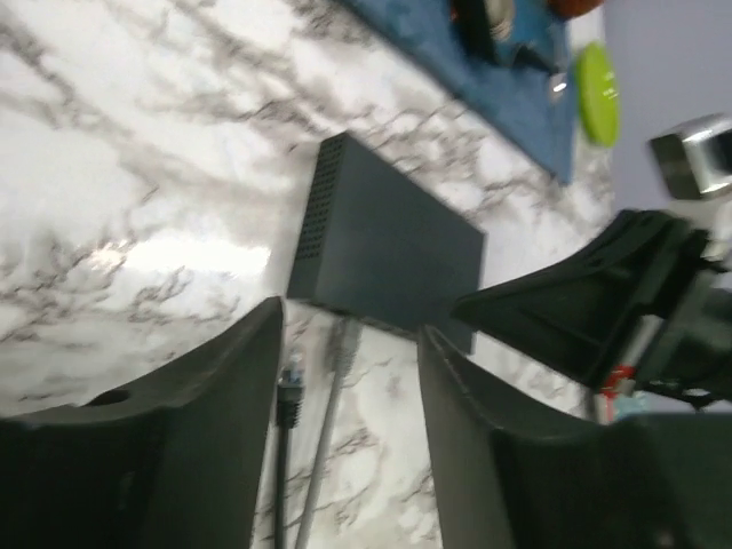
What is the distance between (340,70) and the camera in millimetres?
285

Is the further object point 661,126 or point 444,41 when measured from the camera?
point 661,126

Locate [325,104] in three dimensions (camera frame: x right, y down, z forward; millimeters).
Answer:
(-27, -108, 274)

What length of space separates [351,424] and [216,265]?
12.9 centimetres

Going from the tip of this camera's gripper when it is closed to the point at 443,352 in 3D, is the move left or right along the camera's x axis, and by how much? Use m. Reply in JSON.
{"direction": "right", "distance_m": 0.025}

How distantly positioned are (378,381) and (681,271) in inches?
7.20

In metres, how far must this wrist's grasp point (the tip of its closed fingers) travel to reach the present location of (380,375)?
0.15

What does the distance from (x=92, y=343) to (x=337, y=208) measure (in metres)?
0.13

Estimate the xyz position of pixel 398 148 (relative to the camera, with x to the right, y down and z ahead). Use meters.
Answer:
(0.021, -0.095, 0.323)

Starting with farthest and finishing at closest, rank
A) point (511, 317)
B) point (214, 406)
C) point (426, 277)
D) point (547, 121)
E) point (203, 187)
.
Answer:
1. point (547, 121)
2. point (426, 277)
3. point (511, 317)
4. point (203, 187)
5. point (214, 406)

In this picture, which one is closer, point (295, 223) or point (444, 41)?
point (295, 223)

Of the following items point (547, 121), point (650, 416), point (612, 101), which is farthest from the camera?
point (612, 101)

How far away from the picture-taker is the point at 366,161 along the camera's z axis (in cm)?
26.1

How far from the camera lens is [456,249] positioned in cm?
32.5

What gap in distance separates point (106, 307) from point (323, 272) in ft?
0.32

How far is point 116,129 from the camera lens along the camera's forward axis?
7.38 inches

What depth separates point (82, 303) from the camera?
6.91 inches

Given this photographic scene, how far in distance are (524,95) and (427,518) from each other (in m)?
0.41

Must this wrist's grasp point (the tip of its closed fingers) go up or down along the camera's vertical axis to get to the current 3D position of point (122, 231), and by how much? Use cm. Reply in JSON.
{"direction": "up", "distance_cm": 3.9}

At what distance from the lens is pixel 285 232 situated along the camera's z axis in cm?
24.8

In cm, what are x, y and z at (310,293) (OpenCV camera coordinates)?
(-3.0, 0.7, 23.0)

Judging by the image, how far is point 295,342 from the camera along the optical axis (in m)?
0.25

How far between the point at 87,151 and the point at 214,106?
0.07 m

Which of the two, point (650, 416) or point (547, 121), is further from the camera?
point (547, 121)

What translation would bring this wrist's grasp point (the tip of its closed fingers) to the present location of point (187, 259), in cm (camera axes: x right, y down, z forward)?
(-7.8, -2.8, 5.7)

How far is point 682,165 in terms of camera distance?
24.6cm

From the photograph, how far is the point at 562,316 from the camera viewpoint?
0.25 m
